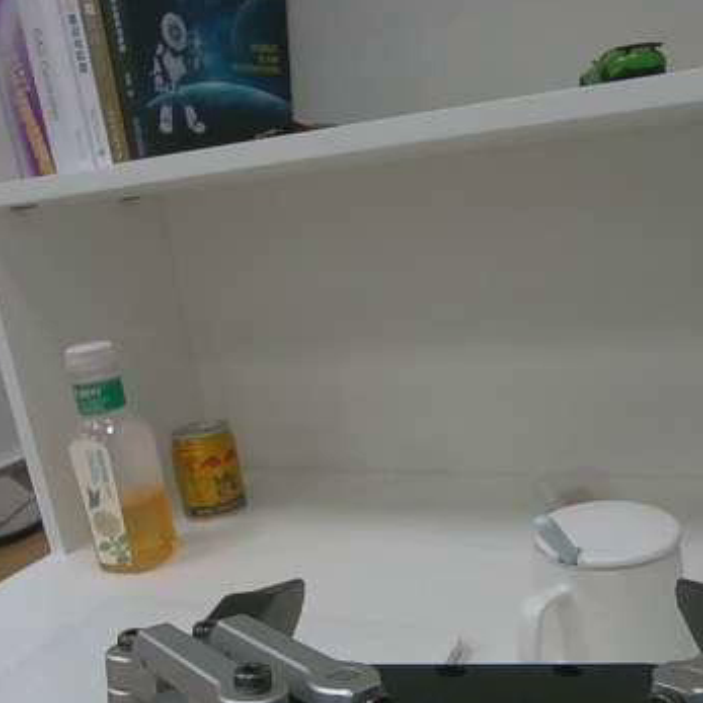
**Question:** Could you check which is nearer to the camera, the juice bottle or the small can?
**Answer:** the juice bottle

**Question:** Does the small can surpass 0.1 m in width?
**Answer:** no

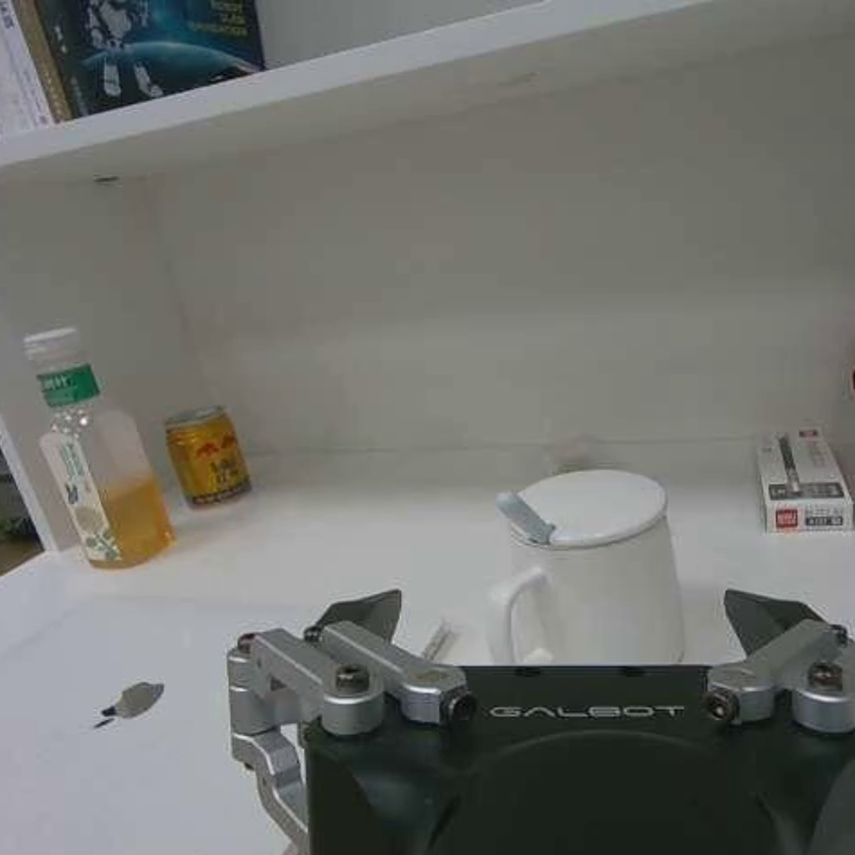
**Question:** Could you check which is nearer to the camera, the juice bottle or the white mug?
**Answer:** the white mug

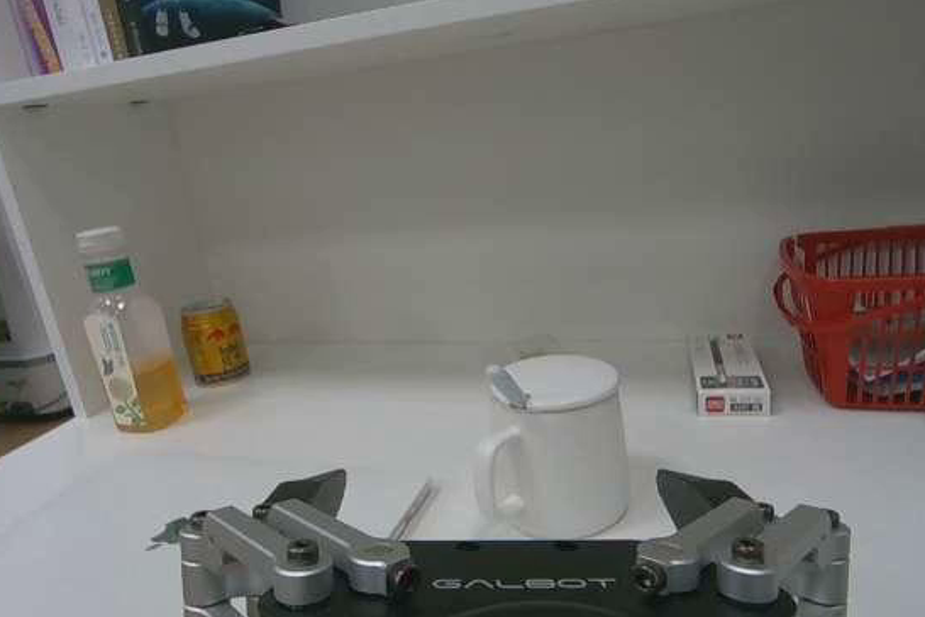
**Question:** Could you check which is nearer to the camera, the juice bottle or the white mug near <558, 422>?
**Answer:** the white mug

